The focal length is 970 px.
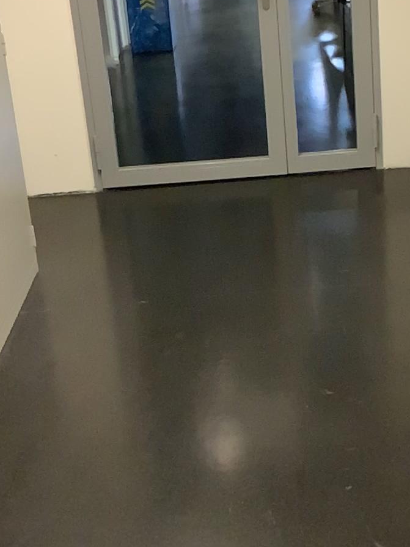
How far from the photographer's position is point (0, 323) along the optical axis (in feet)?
11.8

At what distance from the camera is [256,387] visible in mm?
3103

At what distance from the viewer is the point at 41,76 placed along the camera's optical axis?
15.9 feet

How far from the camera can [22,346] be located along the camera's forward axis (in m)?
3.51

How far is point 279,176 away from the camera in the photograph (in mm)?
4958

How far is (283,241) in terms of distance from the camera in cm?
418

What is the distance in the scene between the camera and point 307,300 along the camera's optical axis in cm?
364

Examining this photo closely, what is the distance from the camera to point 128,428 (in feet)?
9.69

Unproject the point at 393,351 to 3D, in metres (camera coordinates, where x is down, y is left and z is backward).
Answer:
(0.26, -0.62, -3.22)

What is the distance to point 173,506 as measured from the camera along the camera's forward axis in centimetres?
259
